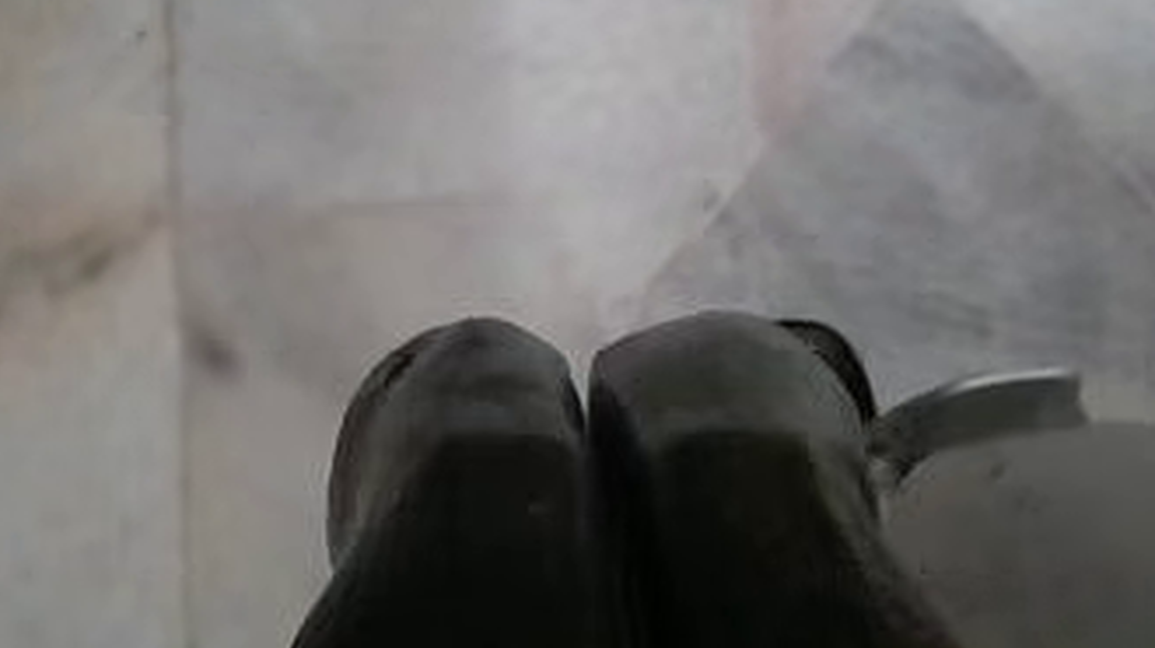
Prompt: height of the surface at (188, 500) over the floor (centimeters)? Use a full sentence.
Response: Measured up from the floor, the surface at (188, 500) is at 0.0 centimetres.

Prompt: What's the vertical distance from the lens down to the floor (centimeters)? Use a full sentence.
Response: The lens's height over the floor is 65.9 centimetres.

